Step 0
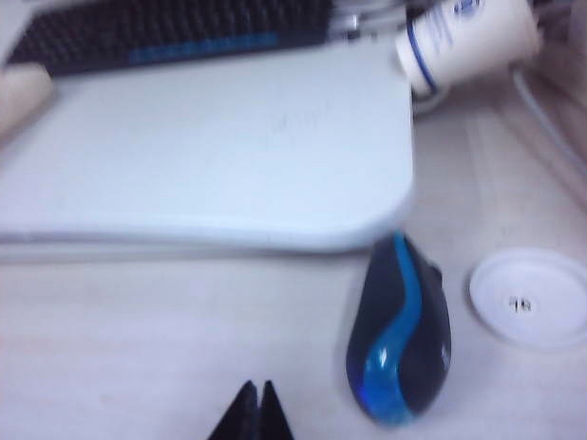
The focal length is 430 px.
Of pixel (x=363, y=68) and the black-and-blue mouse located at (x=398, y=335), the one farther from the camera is pixel (x=363, y=68).
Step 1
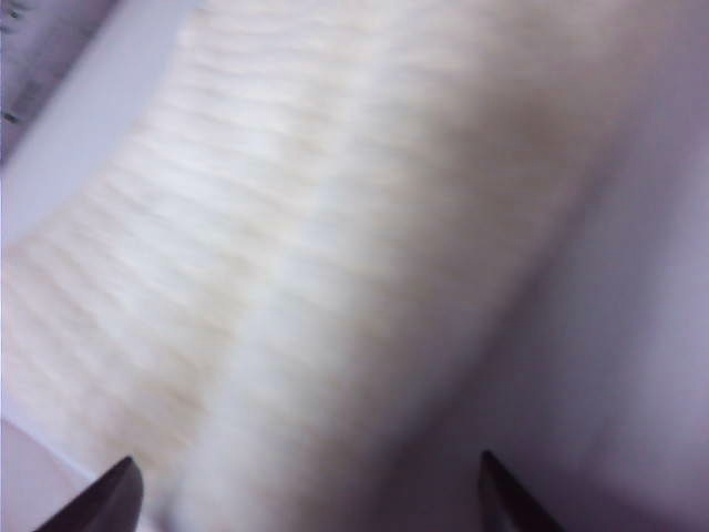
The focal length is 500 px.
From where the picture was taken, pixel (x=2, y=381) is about 20.9cm away.
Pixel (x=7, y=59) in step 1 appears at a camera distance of 37.7cm.
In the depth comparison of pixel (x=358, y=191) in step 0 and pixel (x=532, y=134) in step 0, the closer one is pixel (x=358, y=191) in step 0.
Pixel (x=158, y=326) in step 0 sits 28.7cm from the camera.
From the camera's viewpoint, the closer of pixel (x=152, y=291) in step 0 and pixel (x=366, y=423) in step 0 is pixel (x=366, y=423) in step 0.
